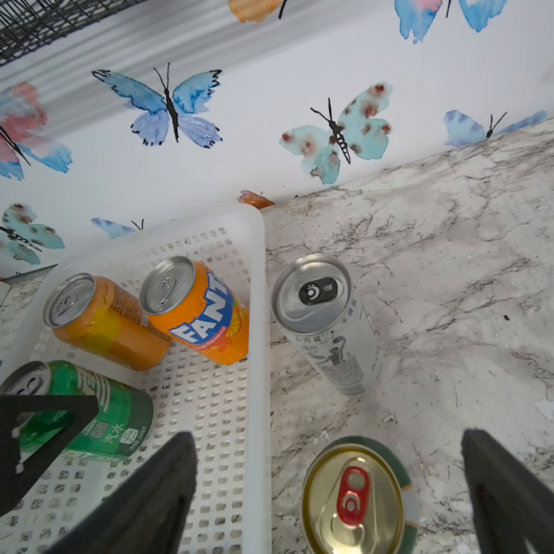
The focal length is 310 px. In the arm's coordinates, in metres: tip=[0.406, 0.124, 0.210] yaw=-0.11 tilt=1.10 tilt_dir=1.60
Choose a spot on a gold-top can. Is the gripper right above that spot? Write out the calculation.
Gold-top can: at (358, 497)
Going straight down, the gripper lands at: (366, 479)
Gap right in the image: about -0.005 m
Gap up in the image: about -0.008 m
Image right, in the arm's axes = (cos(yaw), sin(yaw)) = (cos(-0.11), sin(-0.11)) = (0.994, -0.110)
Image up, in the arm's axes = (-sin(yaw), cos(yaw)) = (0.110, 0.994)
Move = gap right * image right + gap up * image up = -0.005 * (0.994, -0.110) + (-0.008) * (0.110, 0.994) = (-0.006, -0.007) m
Goal = tip + move = (0.406, 0.124) + (-0.006, -0.007) = (0.400, 0.117) m
Length of the move = sqrt((-0.006)^2 + (-0.007)^2) = 0.009 m
Lined up (within 0.02 m)? 0.009 < 0.02, so yes
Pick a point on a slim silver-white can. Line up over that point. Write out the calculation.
Slim silver-white can: at (317, 308)
Going straight down, the gripper lands at: (366, 479)
Gap right in the image: about -0.019 m
Gap up in the image: about 0.081 m
Image right, in the arm's axes = (cos(yaw), sin(yaw)) = (cos(-0.11), sin(-0.11)) = (0.994, -0.110)
Image up, in the arm's axes = (-sin(yaw), cos(yaw)) = (0.110, 0.994)
Move = gap right * image right + gap up * image up = -0.019 * (0.994, -0.110) + 0.081 * (0.110, 0.994) = (-0.010, 0.083) m
Goal = tip + move = (0.406, 0.124) + (-0.010, 0.083) = (0.396, 0.207) m
Length of the move = sqrt((-0.010)^2 + 0.083^2) = 0.084 m
Already lined up (within 0.02 m)? 0.084 >= 0.02, so no
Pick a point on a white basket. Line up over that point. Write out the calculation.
White basket: at (210, 399)
Going straight down, the gripper lands at: (366, 479)
Gap right in the image: about -0.177 m
Gap up in the image: about 0.077 m
Image right, in the arm's axes = (cos(yaw), sin(yaw)) = (cos(-0.11), sin(-0.11)) = (0.994, -0.110)
Image up, in the arm's axes = (-sin(yaw), cos(yaw)) = (0.110, 0.994)
Move = gap right * image right + gap up * image up = -0.177 * (0.994, -0.110) + 0.077 * (0.110, 0.994) = (-0.167, 0.096) m
Goal = tip + move = (0.406, 0.124) + (-0.167, 0.096) = (0.239, 0.220) m
Length of the move = sqrt((-0.167)^2 + 0.096^2) = 0.193 m
Already lined up (within 0.02 m)? 0.193 >= 0.02, so no
